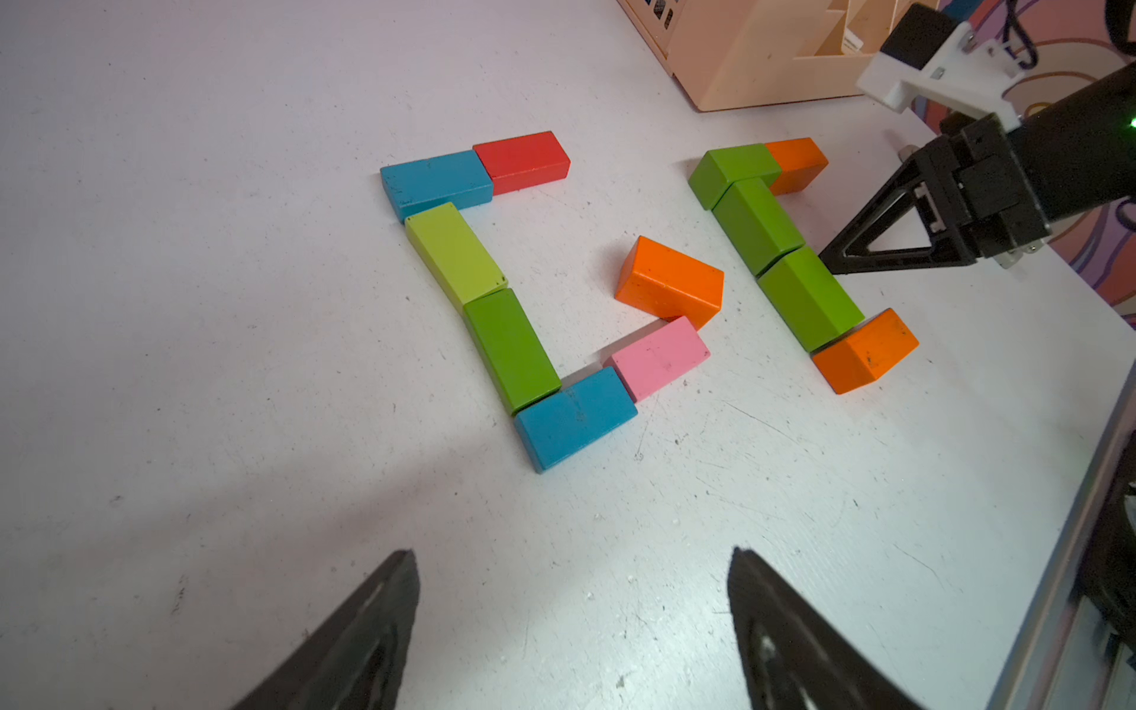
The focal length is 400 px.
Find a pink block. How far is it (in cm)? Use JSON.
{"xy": [661, 357], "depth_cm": 23.0}
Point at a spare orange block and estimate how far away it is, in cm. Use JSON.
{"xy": [670, 283], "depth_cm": 23.6}
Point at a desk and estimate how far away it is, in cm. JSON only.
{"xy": [245, 307], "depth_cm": 19.6}
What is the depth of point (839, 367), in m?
0.266
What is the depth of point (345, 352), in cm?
20.0
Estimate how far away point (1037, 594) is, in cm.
25.0
